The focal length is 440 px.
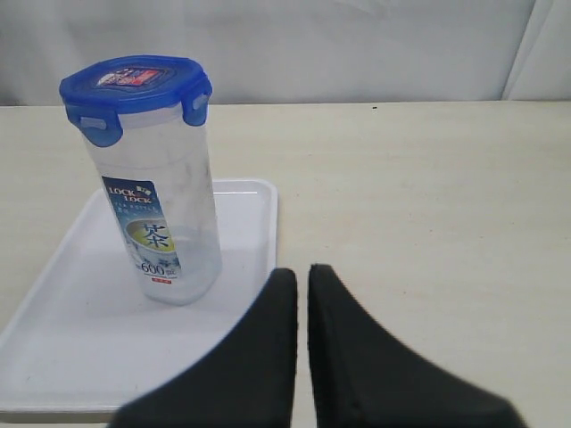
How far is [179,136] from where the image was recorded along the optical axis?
256 mm

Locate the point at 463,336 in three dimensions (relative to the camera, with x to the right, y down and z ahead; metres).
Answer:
(0.132, 0.104, 0.327)

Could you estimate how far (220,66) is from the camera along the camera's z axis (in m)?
0.658

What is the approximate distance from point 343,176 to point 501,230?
0.561 feet

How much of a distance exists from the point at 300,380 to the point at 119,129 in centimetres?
20.3

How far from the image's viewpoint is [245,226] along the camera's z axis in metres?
0.435

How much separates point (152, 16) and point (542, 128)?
1.820 ft

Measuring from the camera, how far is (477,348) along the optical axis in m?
0.318

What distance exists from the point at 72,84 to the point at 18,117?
19.17 inches

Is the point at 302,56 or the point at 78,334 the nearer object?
the point at 78,334

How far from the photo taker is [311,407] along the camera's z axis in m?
0.289

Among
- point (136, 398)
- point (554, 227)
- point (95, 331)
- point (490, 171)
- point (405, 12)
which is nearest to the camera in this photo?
point (136, 398)

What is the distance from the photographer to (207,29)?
24.65 inches

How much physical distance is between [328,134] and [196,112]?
356mm

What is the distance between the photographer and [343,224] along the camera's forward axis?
1.429 ft

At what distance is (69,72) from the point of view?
68.0cm

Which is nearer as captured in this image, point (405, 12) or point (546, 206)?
point (546, 206)

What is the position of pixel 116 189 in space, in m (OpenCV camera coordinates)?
(-0.104, -0.003, 0.272)

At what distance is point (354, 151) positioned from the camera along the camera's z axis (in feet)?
1.817

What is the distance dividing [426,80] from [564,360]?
448mm

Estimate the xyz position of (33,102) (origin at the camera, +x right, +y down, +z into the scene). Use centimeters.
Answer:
(-40.5, -15.0, 71.6)

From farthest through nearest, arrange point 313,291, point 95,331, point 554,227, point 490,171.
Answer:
point 490,171
point 554,227
point 95,331
point 313,291

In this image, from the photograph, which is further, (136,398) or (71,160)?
(71,160)
